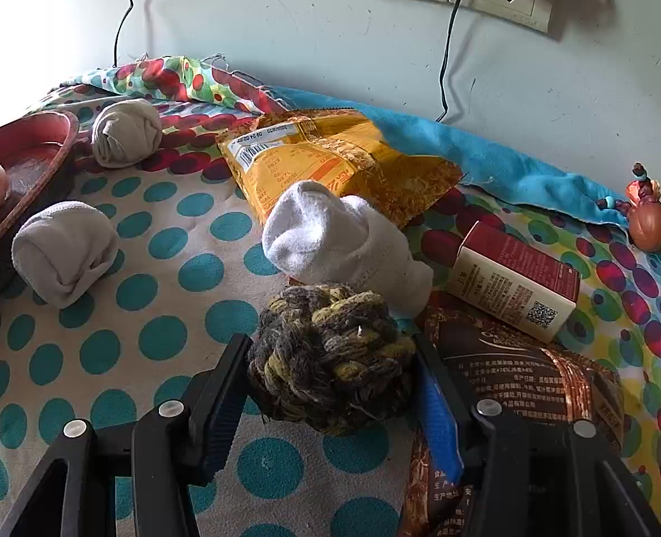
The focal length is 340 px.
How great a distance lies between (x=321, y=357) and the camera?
92 millimetres

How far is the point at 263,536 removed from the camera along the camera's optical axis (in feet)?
0.292

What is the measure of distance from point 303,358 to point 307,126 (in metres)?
0.169

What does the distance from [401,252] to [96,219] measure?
0.485ft

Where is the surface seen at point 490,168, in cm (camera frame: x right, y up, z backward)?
(11.7, 7.2, -22.5)

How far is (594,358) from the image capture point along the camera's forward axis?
0.131 metres

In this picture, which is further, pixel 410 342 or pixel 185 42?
pixel 185 42

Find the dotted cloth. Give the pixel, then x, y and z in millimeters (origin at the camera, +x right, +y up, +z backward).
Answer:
(163, 339), at (-73, -32, -137)

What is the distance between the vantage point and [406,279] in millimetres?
130

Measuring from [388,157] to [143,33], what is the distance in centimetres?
37.5

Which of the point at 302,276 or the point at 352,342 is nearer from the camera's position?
the point at 352,342

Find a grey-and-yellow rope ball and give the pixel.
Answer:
[324, 377]

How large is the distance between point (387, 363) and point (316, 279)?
0.128 ft

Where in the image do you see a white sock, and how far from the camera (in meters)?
(336,244), 0.116 meters

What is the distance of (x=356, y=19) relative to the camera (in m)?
0.233

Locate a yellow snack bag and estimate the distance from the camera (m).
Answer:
(331, 160), 0.164 m

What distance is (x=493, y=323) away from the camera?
144mm

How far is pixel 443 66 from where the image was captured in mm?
236

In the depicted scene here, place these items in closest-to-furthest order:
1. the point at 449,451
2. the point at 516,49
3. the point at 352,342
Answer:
the point at 449,451 < the point at 352,342 < the point at 516,49

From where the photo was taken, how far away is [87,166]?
227 millimetres

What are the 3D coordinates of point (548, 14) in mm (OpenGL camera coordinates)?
(161, 184, -162)
